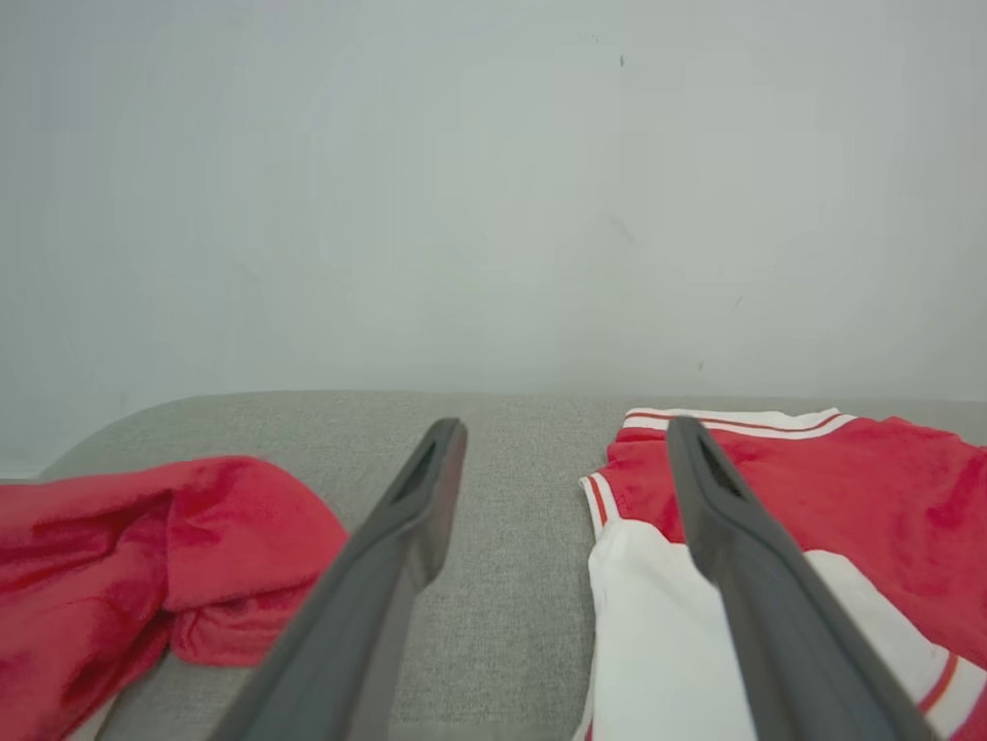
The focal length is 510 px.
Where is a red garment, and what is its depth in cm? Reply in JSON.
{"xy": [63, 574], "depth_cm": 18.1}
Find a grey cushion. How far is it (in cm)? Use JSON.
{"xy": [497, 660], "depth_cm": 19.2}
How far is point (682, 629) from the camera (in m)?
0.201
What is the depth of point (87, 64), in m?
0.472
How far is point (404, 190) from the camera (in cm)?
54.9
